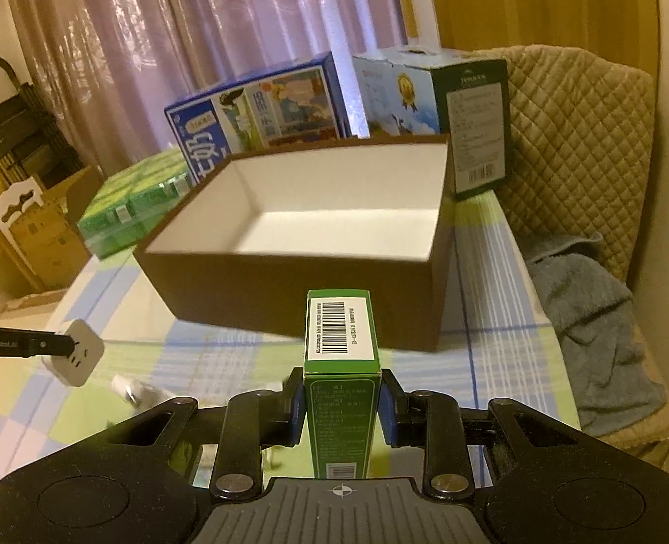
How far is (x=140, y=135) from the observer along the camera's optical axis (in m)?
1.570

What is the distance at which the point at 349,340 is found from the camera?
0.368 ft

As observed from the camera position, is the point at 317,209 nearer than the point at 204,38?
Yes

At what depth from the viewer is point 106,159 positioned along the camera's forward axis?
5.432ft

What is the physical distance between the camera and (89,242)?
629 mm

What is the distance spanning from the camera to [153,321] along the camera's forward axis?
47.9cm

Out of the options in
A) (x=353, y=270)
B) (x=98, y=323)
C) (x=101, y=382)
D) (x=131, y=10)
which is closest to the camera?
(x=353, y=270)

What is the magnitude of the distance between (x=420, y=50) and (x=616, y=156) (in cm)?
43.9

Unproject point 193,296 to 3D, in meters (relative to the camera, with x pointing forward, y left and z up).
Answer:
(0.409, 0.166, -0.028)

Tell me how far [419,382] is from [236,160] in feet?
1.433

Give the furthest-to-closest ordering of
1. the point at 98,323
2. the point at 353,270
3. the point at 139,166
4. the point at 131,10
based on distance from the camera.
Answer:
the point at 131,10 > the point at 139,166 > the point at 98,323 > the point at 353,270

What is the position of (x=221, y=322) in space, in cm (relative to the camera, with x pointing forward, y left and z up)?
(43.0, 13.7, -6.0)

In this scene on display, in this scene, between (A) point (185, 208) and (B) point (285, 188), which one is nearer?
(A) point (185, 208)

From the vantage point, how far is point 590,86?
1.618 feet

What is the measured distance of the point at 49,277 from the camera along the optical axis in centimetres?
119.8

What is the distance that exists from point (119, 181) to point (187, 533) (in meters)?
0.855

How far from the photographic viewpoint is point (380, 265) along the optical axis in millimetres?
282

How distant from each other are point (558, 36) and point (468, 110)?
0.338m

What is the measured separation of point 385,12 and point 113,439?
1519 mm

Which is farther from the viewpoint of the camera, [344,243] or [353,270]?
[344,243]

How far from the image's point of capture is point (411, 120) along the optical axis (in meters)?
0.497

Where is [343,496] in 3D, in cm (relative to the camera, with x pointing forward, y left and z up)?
(5.3, -0.1, -3.7)

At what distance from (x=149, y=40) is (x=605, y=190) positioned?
176.1cm
